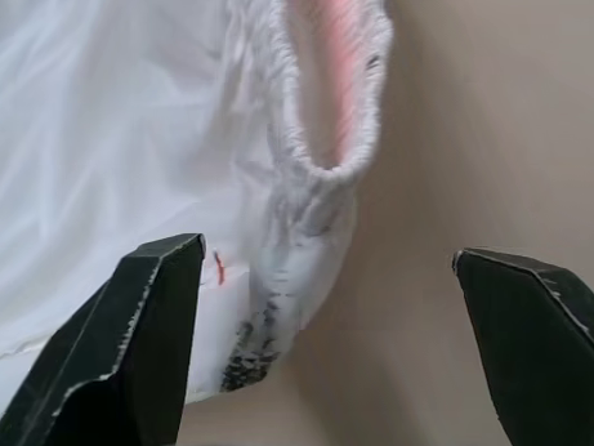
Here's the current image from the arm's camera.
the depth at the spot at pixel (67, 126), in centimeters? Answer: 18.9 cm
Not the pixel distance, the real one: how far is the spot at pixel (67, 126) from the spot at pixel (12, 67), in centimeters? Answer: 5.1 cm
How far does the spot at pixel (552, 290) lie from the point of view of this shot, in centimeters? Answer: 7.1 cm
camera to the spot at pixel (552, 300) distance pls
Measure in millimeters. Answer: 70 mm
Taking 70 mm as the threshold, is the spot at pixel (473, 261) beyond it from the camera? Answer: Yes
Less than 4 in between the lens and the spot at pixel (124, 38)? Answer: No
